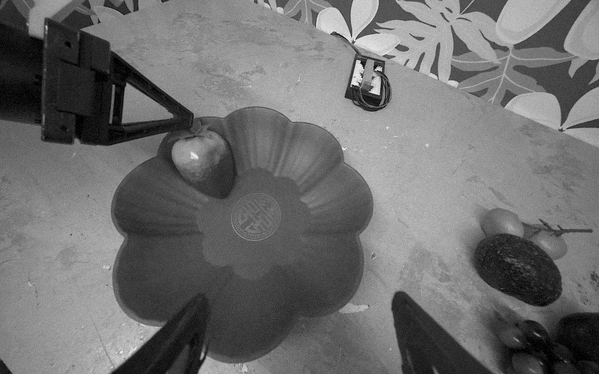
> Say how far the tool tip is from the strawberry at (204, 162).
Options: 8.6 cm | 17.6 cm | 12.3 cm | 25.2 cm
17.6 cm
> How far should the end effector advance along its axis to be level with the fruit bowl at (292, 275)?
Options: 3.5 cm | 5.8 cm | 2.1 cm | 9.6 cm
9.6 cm
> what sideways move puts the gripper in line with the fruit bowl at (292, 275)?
0.5 cm to the left
